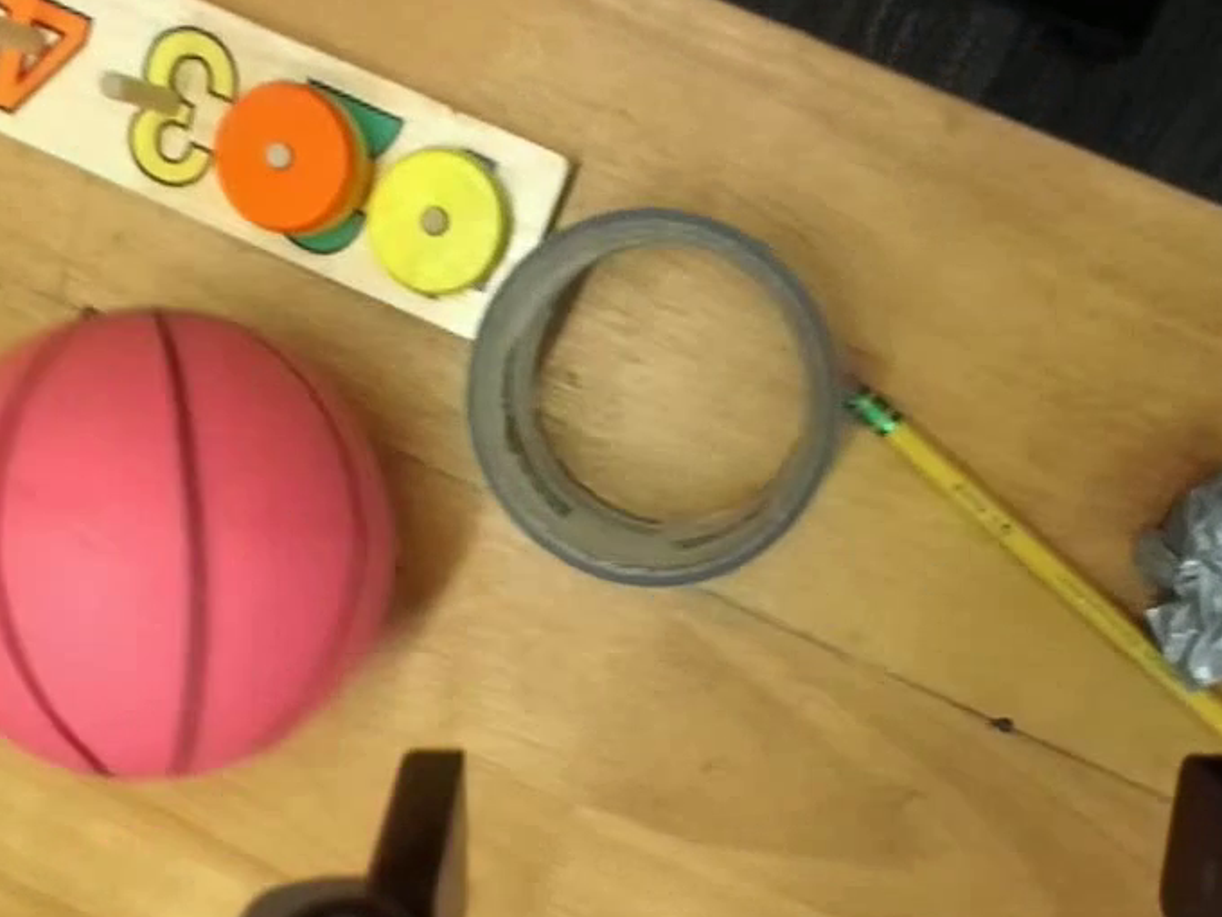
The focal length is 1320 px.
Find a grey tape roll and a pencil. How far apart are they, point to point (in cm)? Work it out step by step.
Grey tape roll: at (514, 392), depth ≈ 34.4 cm
Pencil: at (1034, 554), depth ≈ 35.1 cm
Difference across the image ≈ 14.4 cm
Depth difference = 35.1 - 34.4 = 0.7 cm
Total distance = √(difference across the image² + depth difference²) = √(14.4² + 0.7²) = 14.4 cm
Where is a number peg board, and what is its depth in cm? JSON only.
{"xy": [538, 196], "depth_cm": 34.5}
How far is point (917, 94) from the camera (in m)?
0.334
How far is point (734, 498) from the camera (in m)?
0.368
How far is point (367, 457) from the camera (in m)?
0.338
